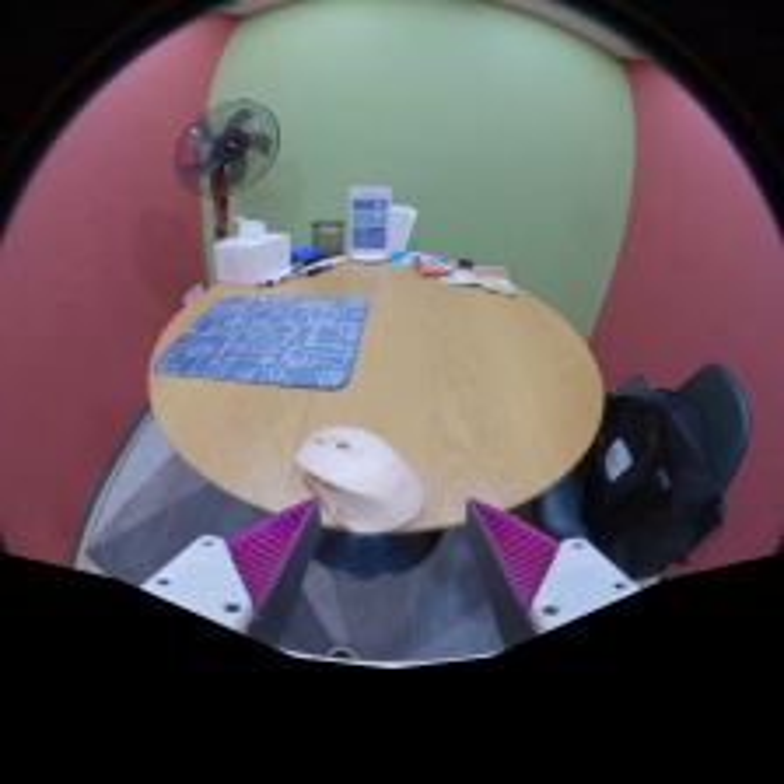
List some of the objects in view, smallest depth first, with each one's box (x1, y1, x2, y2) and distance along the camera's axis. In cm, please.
1. white computer mouse: [294, 427, 424, 532]; 21.1 cm
2. blue mouse pad: [154, 298, 368, 388]; 41.3 cm
3. white tissue box: [214, 234, 290, 287]; 54.9 cm
4. snack packet: [480, 276, 518, 294]; 67.7 cm
5. snack packet: [413, 252, 455, 276]; 67.8 cm
6. dark cup: [312, 220, 343, 256]; 69.2 cm

